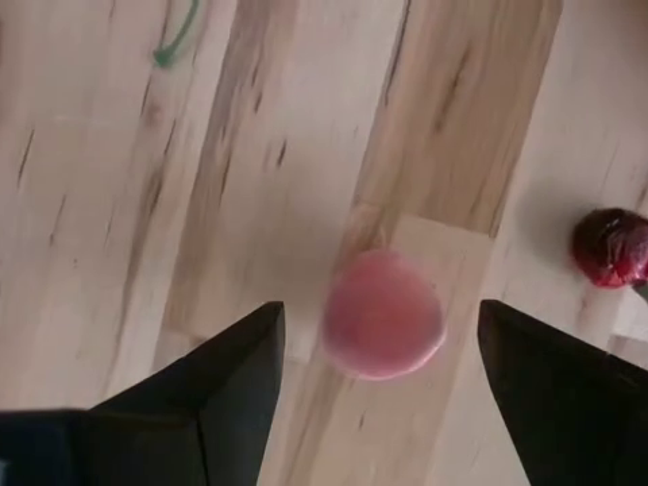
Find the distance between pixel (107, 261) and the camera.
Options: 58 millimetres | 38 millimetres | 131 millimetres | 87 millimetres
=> 131 millimetres
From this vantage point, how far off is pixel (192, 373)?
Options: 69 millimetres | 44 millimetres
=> 69 millimetres
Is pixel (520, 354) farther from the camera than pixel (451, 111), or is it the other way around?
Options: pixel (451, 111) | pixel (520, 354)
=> pixel (451, 111)
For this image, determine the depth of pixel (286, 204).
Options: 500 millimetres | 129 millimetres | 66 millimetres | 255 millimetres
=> 129 millimetres
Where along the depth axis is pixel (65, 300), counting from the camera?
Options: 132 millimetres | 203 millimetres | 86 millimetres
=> 132 millimetres
